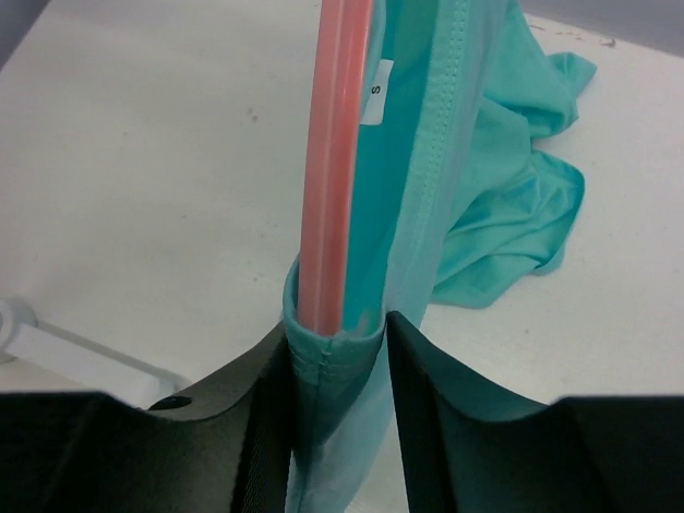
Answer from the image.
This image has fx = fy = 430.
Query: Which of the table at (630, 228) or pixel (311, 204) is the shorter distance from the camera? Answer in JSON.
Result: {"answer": "pixel (311, 204)"}
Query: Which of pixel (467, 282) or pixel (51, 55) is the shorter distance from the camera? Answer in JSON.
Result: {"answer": "pixel (467, 282)"}
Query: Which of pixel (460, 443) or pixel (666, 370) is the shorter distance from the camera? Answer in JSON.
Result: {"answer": "pixel (460, 443)"}
